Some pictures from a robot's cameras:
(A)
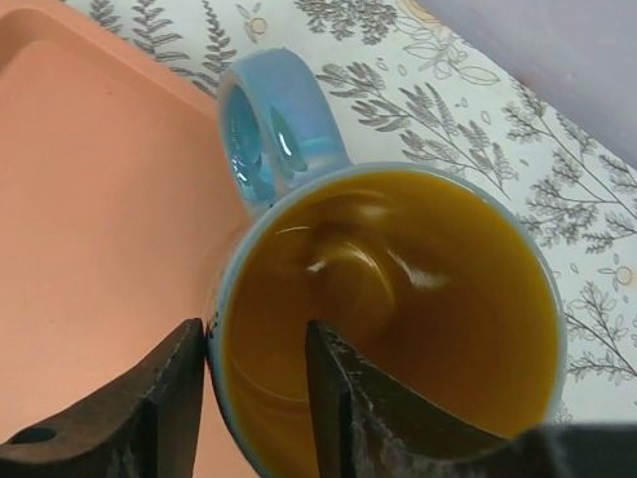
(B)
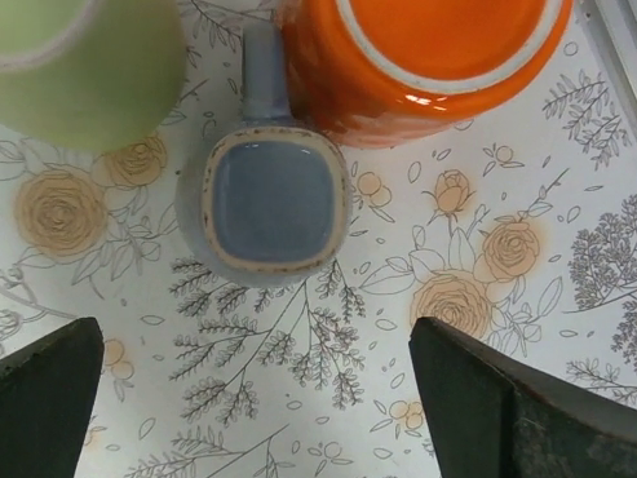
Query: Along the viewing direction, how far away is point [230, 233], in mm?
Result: 160 millimetres
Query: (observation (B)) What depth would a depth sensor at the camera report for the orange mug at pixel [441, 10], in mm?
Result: 172 millimetres
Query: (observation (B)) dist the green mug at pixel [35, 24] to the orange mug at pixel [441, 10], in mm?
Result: 113 millimetres
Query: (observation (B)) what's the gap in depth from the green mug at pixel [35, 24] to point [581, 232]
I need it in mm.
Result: 141 millimetres
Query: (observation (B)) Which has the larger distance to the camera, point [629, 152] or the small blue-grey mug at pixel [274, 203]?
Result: Point [629, 152]
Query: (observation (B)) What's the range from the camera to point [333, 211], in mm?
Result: 164 millimetres
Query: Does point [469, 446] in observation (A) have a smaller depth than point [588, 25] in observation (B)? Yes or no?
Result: Yes
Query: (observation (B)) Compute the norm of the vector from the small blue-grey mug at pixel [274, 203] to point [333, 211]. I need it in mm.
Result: 17 millimetres
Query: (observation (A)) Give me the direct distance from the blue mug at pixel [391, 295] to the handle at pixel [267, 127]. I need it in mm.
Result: 73 millimetres
